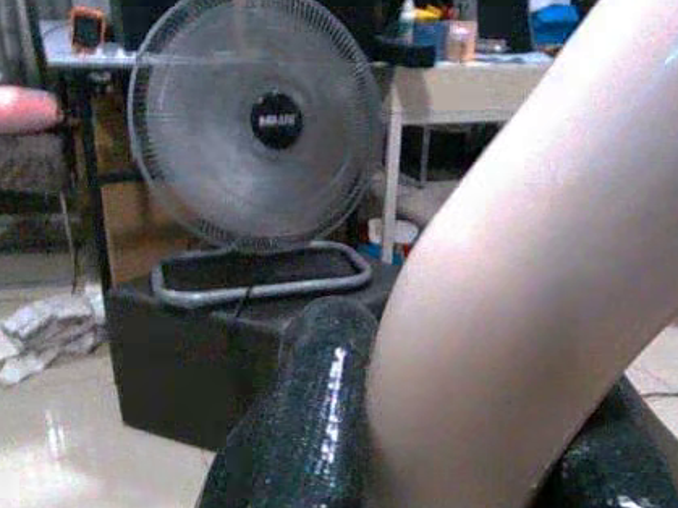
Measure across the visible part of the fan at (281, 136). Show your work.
Physical span ≈ 40.8 cm
Edges: (134, 153), (380, 125)
Apparent span = √((380 − 134)² + (153 − 125)²) = 248 px
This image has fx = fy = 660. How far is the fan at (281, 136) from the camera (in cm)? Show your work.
Depth = focal length × physical span / apparent span = 660 × 40.8 / 248 = 108.6 cm
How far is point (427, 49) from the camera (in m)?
1.260
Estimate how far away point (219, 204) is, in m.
1.043
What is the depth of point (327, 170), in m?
1.103
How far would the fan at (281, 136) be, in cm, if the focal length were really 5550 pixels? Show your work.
Depth = focal length × physical span / apparent span = 5550 × 40.8 / 248 = 913.1 cm
